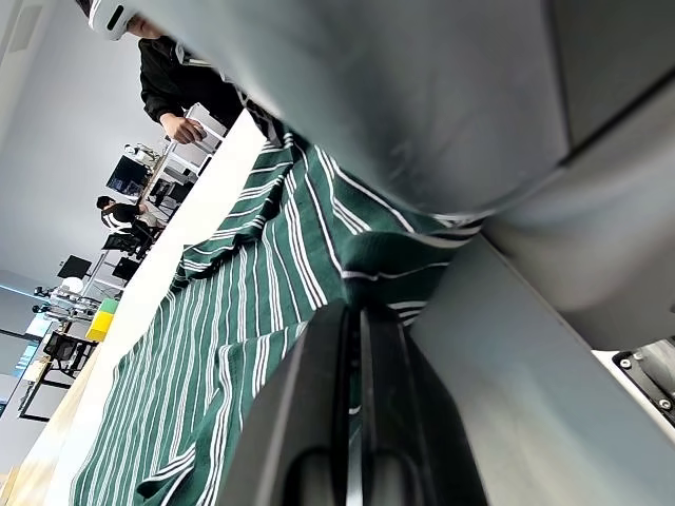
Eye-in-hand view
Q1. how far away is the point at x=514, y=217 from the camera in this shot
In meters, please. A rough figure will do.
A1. 0.11

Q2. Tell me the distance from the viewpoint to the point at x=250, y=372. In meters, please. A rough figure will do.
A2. 0.17

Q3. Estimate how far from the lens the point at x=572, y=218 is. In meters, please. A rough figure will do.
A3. 0.10

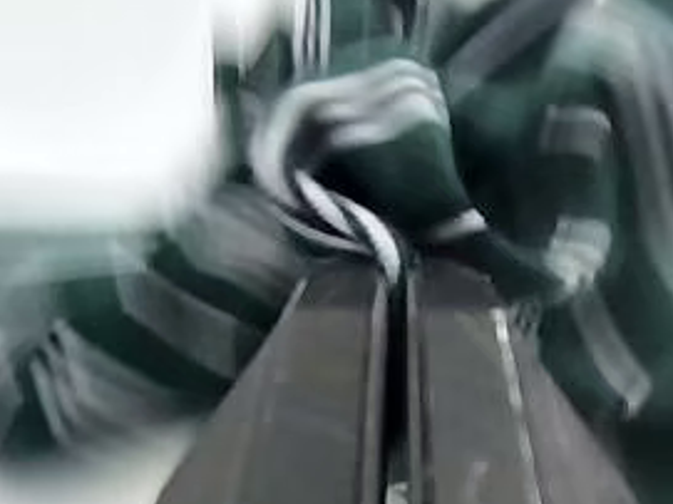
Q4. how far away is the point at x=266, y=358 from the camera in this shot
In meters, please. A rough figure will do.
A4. 0.07

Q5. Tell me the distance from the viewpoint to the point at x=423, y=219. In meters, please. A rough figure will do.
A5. 0.09

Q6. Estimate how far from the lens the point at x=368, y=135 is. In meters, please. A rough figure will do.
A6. 0.09

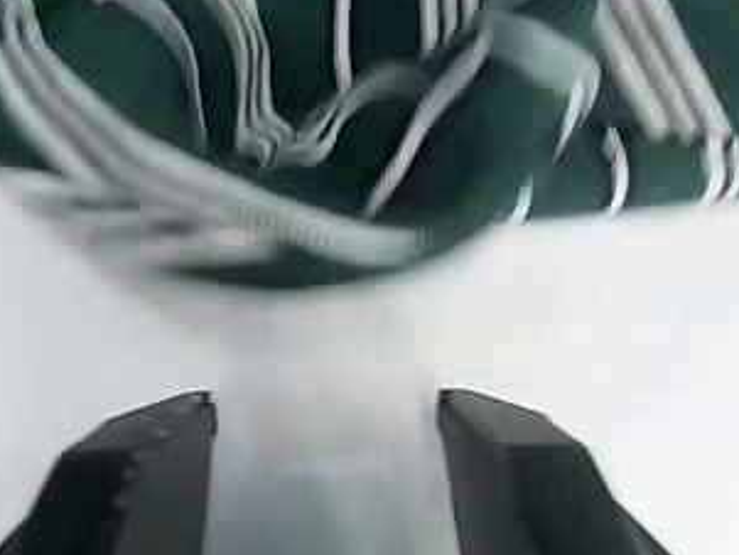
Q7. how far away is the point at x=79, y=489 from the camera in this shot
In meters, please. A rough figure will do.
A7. 0.06

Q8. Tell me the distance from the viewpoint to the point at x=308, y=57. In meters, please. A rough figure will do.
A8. 0.12

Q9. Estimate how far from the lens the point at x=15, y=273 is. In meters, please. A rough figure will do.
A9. 0.11

